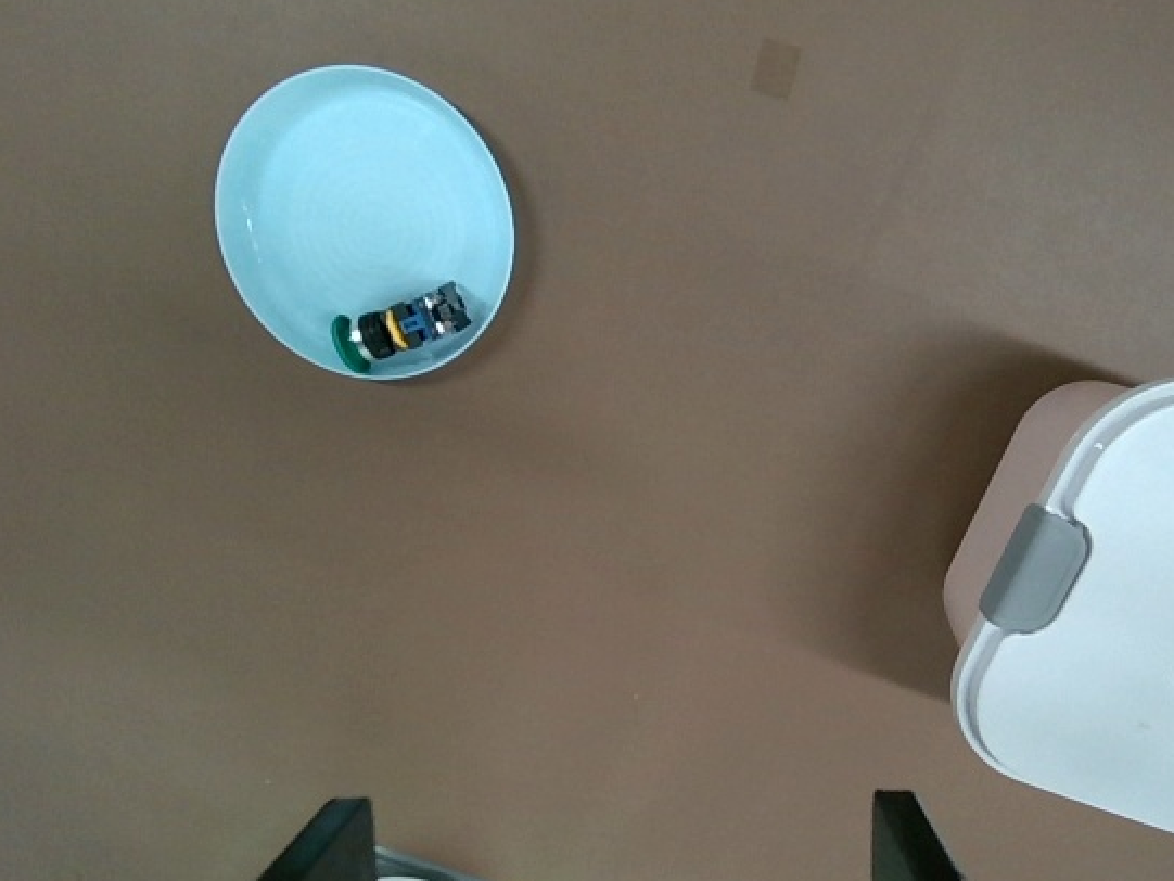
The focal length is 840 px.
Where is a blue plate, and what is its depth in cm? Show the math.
Position in the image: (363, 198)
Endpoints: (293, 79), (435, 365)
Size in pixels = sqrt((435 - 293)^2 + (365 - 79)^2) = 319 px
Real size: about 18.4 cm
Distance = focal length * real size / size in pixels = 840 * 18.4 / 319 = 48.5 cm
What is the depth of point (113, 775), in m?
0.668
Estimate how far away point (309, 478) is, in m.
0.583
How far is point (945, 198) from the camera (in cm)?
51.2
